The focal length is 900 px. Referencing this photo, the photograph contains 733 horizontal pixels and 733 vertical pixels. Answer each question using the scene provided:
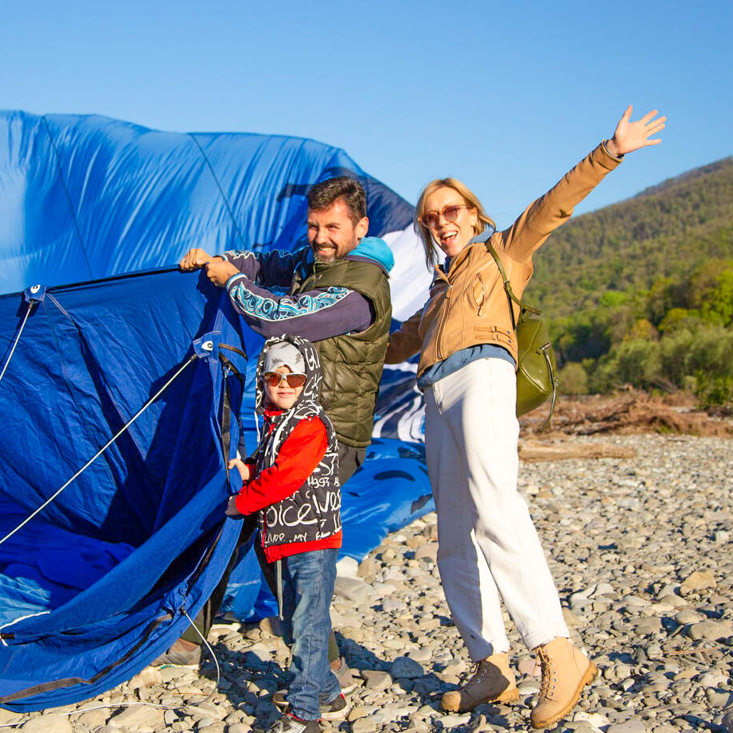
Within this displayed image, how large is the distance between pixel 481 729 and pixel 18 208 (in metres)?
5.50

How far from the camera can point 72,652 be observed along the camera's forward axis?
347 cm

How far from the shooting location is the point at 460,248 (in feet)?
11.0

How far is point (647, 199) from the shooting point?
7879 centimetres

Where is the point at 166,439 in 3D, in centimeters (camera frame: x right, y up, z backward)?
(-94, -35, -425)

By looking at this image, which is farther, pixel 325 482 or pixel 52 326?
pixel 52 326

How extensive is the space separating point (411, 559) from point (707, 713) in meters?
2.56

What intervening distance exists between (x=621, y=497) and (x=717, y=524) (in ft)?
4.08

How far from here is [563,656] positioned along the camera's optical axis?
9.62 ft

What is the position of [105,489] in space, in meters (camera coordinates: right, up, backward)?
(-1.30, -0.62, -4.49)

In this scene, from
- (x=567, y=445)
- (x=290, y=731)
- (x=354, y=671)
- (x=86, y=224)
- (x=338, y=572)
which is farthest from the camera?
(x=567, y=445)

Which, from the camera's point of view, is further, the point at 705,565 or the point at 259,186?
the point at 259,186

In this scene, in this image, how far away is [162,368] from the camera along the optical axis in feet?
13.7

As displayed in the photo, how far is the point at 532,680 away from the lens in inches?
138

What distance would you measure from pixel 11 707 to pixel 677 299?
28.4 meters

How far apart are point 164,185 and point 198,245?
66cm

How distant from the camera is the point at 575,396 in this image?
23.2m

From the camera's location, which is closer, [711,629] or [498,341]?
[498,341]

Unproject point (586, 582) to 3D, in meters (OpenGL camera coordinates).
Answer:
(1.22, -1.20, -4.91)

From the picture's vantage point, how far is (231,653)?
389 cm

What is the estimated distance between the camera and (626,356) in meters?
23.1

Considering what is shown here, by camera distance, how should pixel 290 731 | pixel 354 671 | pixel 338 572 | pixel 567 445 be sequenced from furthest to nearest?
1. pixel 567 445
2. pixel 338 572
3. pixel 354 671
4. pixel 290 731

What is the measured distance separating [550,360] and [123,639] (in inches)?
74.1
